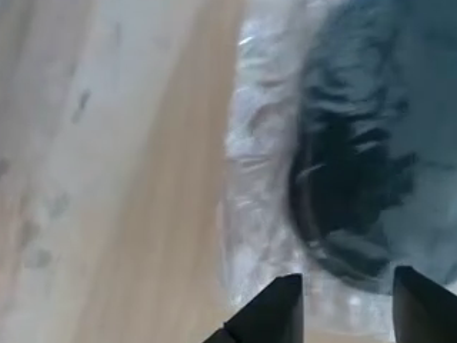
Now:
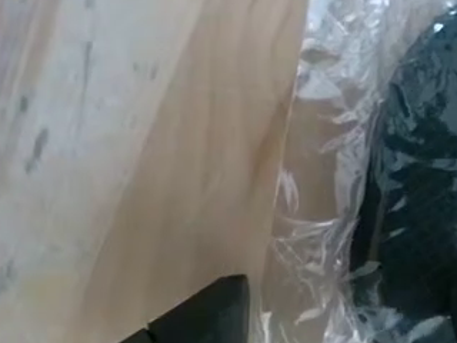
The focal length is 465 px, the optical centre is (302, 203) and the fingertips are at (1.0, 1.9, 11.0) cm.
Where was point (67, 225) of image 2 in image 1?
[106, 160]
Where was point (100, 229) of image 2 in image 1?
[129, 164]
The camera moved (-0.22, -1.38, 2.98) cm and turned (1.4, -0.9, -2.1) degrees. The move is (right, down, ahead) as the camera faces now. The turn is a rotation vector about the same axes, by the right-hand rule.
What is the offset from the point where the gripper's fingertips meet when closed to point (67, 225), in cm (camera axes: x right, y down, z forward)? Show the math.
Same point in image 1: (106, 160)
Lens distortion: small
With the camera's turn undone = (106, 160) rotated by (-1.4, 0.9, 2.1) degrees = (116, 165)
Parallax in y = 165 - 225 = -60 px
Pixels from centre = 165 - 203 = -38 px
Depth = (focal length * move down - pixels from centre * move ahead) / parallax = (465 * (-1.38) - (-38) * 2.98) / (-60) = (-641.7 - (-113.24)) / (-60) = -528.46 / (-60) = 8.8 cm
Right of the camera = (x - centre x) * depth / focal length = (67 - 302) * 8.8 / 465 = -4.4 cm
Down from the camera = (y - centre y) * depth / focal length = (225 - 203) * 8.8 / 465 = 0.4 cm
From the fingertips = (right, down, depth) - fingertips = (-4.4, 0.4, 8.8) - (1.0, 1.9, 11.0) = (-5.4, -1.5, -2.2) cm
Between the fingers? no
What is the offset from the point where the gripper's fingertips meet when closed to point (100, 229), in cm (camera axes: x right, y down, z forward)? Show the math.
Same point in image 1: (129, 164)
Lens distortion: small
With the camera's turn undone = (129, 164) rotated by (-1.4, 0.9, 2.1) degrees = (139, 169)
Parallax in y = 169 - 229 = -60 px
Pixels from centre = 169 - 203 = -34 px
Depth = (focal length * move down - pixels from centre * move ahead) / parallax = (465 * (-1.38) - (-34) * 2.98) / (-60) = (-641.7 - (-101.32)) / (-60) = -540.38 / (-60) = 9.0 cm
Right of the camera = (x - centre x) * depth / focal length = (100 - 302) * 9.0 / 465 = -3.9 cm
Down from the camera = (y - centre y) * depth / focal length = (229 - 203) * 9.0 / 465 = 0.5 cm
From the fingertips = (right, down, depth) - fingertips = (-3.9, 0.5, 9.0) - (1.0, 1.9, 11.0) = (-4.9, -1.4, -2.0) cm
Between the fingers? no
